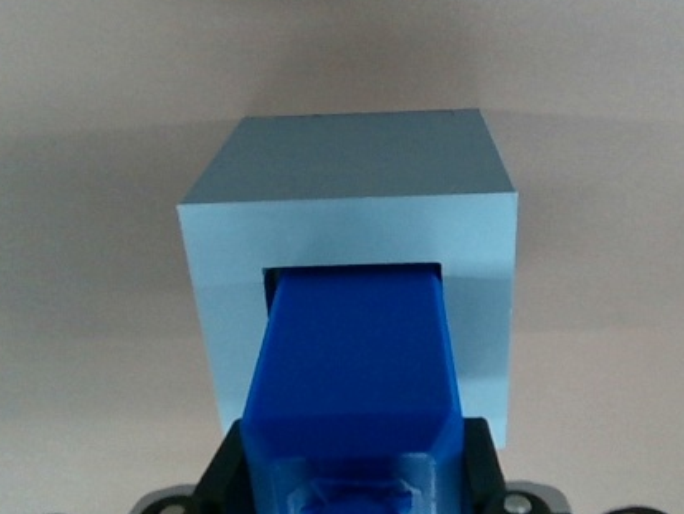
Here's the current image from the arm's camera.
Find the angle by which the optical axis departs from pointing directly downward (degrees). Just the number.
29
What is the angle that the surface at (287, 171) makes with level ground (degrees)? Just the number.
89
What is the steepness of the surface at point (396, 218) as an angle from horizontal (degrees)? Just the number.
1
